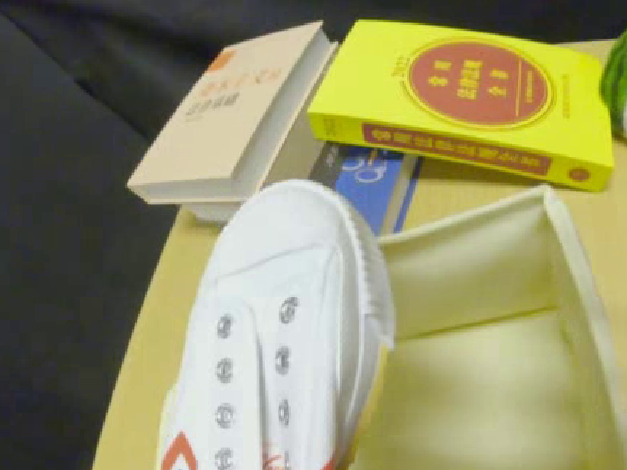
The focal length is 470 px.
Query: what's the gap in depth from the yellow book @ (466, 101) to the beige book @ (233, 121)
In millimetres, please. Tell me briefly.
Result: Just about 74 mm.
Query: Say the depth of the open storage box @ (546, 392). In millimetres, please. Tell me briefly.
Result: Roughly 279 mm from the viewpoint.
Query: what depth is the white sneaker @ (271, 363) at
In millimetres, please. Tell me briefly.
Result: Around 146 mm.
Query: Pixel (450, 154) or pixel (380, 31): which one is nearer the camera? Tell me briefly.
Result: Closer: pixel (450, 154)
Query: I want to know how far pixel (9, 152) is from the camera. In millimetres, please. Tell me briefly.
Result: About 702 mm.
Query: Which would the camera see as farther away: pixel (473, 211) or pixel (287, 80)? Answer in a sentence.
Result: Pixel (287, 80) sits farther back.
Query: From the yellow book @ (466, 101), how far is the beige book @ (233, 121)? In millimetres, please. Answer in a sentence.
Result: I get 231 mm.
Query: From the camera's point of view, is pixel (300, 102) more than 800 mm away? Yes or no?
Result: no
